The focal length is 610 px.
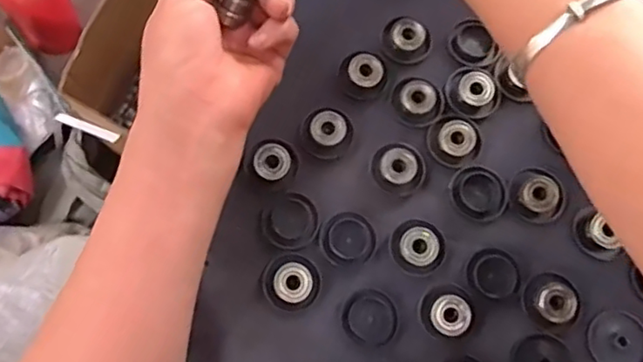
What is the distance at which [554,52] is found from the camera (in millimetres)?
266

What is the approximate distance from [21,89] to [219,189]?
657 mm

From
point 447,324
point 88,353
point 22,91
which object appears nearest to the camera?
point 88,353

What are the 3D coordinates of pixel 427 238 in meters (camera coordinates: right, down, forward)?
(0.060, 0.032, 0.360)

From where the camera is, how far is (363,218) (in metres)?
0.369

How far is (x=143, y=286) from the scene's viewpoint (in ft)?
1.001

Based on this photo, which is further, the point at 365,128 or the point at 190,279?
the point at 365,128

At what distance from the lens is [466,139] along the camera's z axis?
0.376 metres

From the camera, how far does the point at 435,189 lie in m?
0.375

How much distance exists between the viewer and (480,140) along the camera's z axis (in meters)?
0.382

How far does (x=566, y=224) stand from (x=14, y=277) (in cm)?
41.4

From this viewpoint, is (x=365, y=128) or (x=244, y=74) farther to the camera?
(x=365, y=128)

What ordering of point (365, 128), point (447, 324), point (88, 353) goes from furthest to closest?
point (365, 128), point (447, 324), point (88, 353)

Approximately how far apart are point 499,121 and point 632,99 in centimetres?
14.5

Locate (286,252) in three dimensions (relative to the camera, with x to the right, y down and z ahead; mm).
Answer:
(-22, 41, 363)

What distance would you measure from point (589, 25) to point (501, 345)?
0.188m

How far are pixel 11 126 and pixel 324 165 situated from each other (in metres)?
0.604

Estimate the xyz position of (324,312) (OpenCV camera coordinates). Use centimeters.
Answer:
(0.1, 7.5, 35.9)

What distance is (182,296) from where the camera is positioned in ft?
1.050

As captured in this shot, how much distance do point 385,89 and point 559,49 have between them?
141mm

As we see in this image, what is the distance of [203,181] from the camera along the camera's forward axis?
31.2 cm

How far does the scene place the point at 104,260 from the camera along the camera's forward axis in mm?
303
